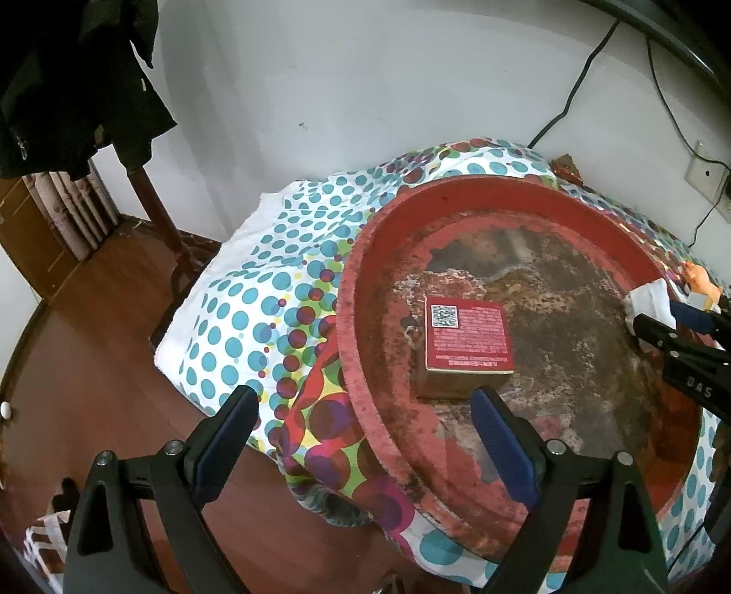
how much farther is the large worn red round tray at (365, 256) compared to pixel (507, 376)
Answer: The large worn red round tray at (365, 256) is farther by 5.7 cm.
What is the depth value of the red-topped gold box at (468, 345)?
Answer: 12.7 cm, roughly.
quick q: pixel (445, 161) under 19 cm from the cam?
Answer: No
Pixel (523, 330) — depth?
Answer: It's roughly 18.0 cm from the lens.
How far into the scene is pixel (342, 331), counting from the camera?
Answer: I'd estimate 14.1 cm.
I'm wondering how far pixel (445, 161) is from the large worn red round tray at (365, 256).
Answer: It's about 23.3 cm.
